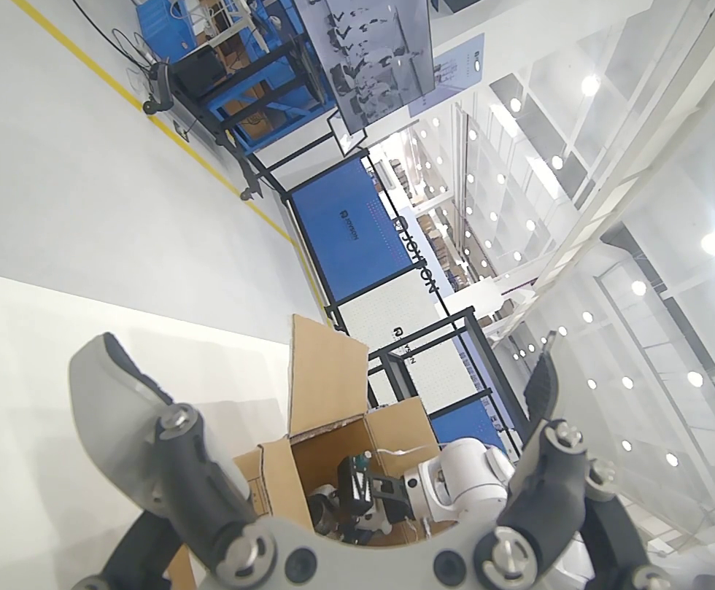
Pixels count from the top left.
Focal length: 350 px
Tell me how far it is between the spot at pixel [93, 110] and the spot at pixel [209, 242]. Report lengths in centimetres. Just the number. 78
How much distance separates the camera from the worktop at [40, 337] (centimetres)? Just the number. 31
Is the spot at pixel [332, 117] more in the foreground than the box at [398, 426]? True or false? False
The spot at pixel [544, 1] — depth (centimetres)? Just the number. 311
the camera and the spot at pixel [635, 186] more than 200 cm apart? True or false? True
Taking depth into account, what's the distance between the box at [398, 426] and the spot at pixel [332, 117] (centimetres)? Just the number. 336
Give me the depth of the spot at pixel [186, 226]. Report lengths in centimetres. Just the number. 195
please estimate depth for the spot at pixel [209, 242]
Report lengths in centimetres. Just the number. 208
